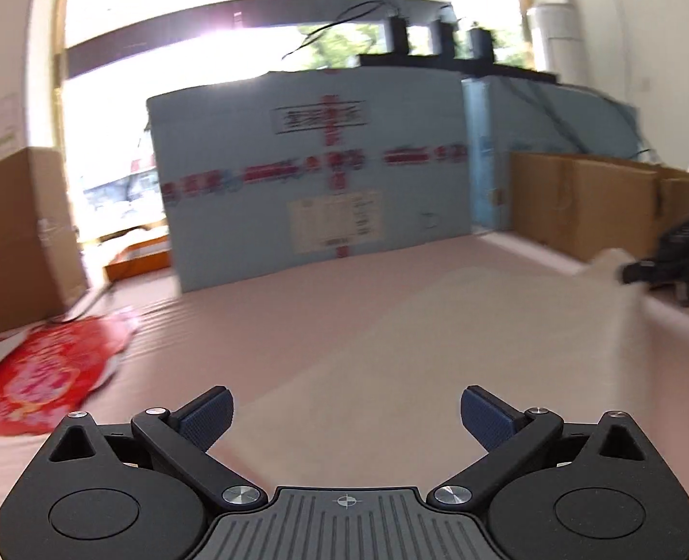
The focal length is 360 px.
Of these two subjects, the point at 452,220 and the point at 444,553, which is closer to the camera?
the point at 444,553

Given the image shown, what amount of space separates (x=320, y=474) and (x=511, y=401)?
5.14 inches

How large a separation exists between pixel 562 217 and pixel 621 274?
0.709 ft

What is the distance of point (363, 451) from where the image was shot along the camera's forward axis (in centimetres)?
19.1

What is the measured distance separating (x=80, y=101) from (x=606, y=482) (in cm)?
270.9

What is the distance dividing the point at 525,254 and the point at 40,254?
755 millimetres

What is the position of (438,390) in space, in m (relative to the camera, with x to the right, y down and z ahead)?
(0.065, 0.076, 0.235)

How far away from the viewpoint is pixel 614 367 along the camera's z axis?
0.720 ft

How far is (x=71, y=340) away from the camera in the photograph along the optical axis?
35.8cm

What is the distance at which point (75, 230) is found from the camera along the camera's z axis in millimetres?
540

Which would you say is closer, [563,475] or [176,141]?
[563,475]

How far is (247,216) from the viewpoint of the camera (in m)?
0.477

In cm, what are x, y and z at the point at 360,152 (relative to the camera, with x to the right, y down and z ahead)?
(2.2, -18.3, 49.6)

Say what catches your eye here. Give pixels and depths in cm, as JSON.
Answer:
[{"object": "shopping bag", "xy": [469, 326], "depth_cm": 31.5}, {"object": "red paper decoration", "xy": [43, 375], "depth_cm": 28.2}]

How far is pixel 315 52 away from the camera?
8.935 ft

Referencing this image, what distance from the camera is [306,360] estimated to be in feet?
0.963

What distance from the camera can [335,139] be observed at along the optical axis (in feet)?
1.575

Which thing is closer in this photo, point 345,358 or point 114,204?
point 345,358
